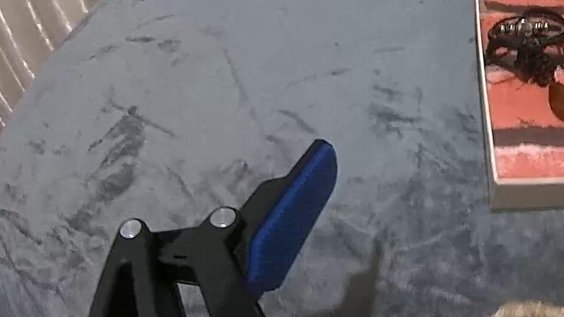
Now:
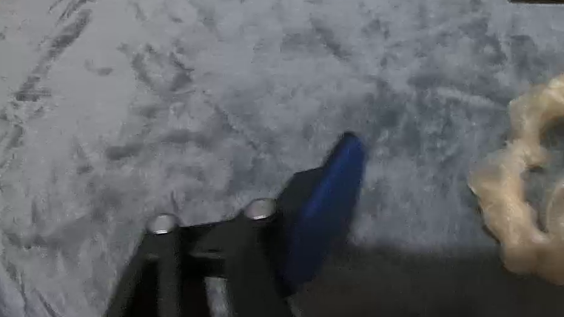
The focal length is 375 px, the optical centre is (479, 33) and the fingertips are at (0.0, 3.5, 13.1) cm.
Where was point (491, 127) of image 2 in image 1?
[468, 316]
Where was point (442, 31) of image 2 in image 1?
[435, 241]
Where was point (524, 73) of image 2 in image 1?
[496, 277]
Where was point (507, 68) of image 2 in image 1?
[483, 273]
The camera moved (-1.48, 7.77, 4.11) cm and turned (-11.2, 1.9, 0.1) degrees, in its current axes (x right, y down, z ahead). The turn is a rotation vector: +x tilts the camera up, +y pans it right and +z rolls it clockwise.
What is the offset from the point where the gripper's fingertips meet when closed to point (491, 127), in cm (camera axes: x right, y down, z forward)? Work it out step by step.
Same point in image 1: (468, 316)
Lens distortion: too large to triangulate
Depth by eye ≈ 13.1 cm
Right of the camera = (x − centre x) × depth / focal length = (491 − 479) × 13.1 / 375 = 0.4 cm
Down from the camera = (y − centre y) × depth / focal length = (127 − 33) × 13.1 / 375 = 3.3 cm
Offset = (right, down, depth) − fingertips = (0.4, 3.3, 13.1) − (0.0, 3.5, 13.1) = (0.4, -0.2, 0.0) cm
Is that point where the fingertips would close? yes
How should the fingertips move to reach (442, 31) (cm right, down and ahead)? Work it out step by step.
Same point in image 1: (435, 241)
Lens distortion: too large to triangulate
Depth by eye ≈ 15.8 cm
Right of the camera = (x − centre x) × depth / focal length = (442 − 479) × 15.8 / 375 = -1.6 cm
Down from the camera = (y − centre y) × depth / focal length = (31 − 33) × 15.8 / 375 = -0.1 cm
Offset = (right, down, depth) − fingertips = (-1.6, -0.1, 15.8) − (0.0, 3.5, 13.1) = (-1.6, -3.6, 2.7) cm
Is that point where the fingertips would close? no
